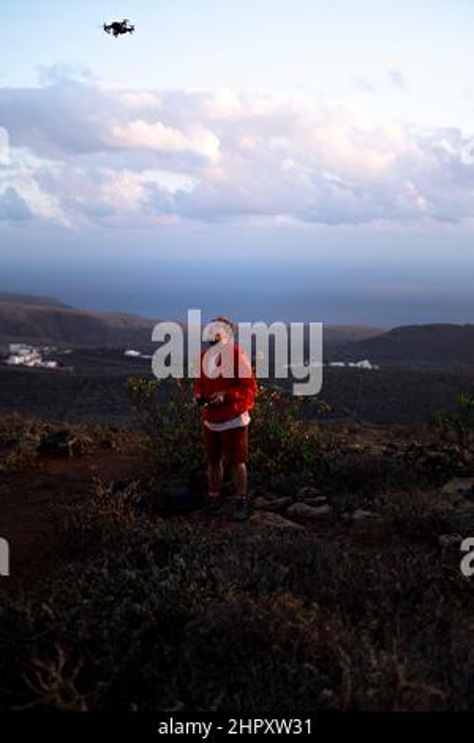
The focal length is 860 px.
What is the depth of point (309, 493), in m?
7.129
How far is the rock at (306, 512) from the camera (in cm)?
667.8
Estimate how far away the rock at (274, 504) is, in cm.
694.1
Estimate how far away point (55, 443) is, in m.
9.488
